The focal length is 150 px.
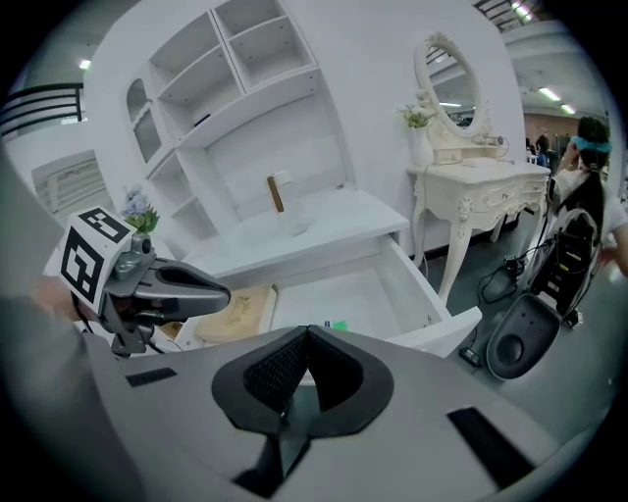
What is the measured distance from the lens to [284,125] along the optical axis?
61.6 centimetres

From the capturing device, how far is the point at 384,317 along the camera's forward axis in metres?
0.258

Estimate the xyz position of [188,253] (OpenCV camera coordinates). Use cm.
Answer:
(-69.4, 1.0, 69.4)

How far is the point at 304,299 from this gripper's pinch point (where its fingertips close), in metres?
0.265

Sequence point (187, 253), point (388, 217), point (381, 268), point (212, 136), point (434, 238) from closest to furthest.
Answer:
point (388, 217) < point (381, 268) < point (212, 136) < point (187, 253) < point (434, 238)

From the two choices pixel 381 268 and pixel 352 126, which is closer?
pixel 381 268

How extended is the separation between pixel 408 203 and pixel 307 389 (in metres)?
1.037

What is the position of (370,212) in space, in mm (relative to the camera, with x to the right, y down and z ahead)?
(150, -102, 363)

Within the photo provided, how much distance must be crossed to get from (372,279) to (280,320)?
242 mm

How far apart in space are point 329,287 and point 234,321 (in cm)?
24.8

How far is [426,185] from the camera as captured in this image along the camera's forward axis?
24.40 inches

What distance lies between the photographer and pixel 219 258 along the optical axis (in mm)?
454

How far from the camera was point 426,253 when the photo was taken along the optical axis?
101.7 cm

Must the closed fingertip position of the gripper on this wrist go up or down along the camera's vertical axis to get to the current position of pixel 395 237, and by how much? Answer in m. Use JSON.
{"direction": "up", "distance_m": 0.086}

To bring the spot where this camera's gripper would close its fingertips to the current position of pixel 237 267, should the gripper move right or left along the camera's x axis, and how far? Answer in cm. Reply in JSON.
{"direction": "left", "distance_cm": 17.9}

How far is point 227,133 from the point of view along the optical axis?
614 millimetres

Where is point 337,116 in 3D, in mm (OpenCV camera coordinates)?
(93, -515, 444)

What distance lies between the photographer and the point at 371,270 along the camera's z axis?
1.224ft

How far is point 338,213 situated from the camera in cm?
42.3

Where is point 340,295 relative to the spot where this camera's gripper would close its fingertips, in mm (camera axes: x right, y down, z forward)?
(72, 51, 233)

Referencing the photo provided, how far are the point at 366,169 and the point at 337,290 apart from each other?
0.718m

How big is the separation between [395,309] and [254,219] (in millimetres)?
751

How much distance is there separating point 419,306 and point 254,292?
37.4 cm

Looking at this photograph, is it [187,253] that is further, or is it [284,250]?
[187,253]

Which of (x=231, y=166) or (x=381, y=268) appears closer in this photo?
(x=381, y=268)

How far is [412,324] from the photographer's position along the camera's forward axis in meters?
0.221

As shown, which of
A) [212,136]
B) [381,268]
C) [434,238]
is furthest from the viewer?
[434,238]
